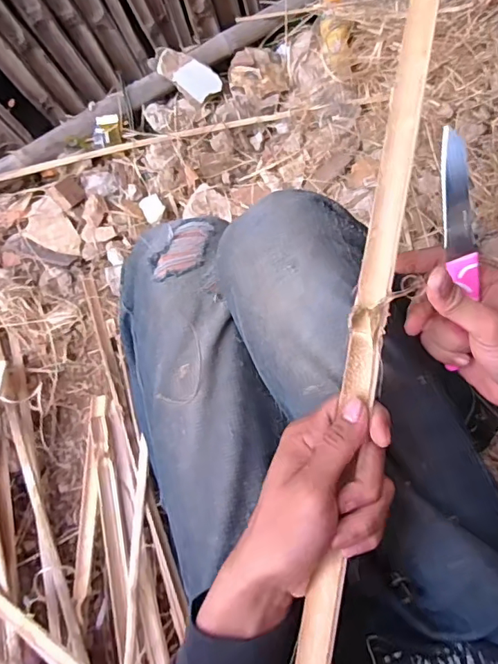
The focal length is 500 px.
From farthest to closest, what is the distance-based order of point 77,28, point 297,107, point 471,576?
point 297,107
point 77,28
point 471,576

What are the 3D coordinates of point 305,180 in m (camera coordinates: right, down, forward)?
(0.110, -0.289, 0.887)

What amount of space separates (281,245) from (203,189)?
558mm

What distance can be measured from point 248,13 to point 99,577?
1.02 m

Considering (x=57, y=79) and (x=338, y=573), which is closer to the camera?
(x=338, y=573)

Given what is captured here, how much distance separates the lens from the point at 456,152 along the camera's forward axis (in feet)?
1.01

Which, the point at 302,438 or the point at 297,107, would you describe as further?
the point at 297,107

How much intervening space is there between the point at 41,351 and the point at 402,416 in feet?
2.29

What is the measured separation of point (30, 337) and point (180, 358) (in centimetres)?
55.3

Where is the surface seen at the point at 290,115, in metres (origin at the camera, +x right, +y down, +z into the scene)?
(0.085, -0.424, 0.906)

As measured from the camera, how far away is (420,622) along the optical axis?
0.40 metres

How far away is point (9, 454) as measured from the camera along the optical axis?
2.815ft

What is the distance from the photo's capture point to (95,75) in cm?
89.1

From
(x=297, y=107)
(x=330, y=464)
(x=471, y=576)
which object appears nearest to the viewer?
(x=330, y=464)

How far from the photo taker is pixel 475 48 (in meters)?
0.83

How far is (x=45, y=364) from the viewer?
0.90 metres

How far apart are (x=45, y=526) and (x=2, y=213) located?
0.51m

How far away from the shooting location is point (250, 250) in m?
0.38

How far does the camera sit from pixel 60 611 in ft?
2.61

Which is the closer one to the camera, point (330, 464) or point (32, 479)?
point (330, 464)

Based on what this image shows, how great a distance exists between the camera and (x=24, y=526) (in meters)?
0.88

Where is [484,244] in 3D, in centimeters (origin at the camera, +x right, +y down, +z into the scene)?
(39.8, -15.0, 76.4)

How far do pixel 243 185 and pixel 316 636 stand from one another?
2.397 feet
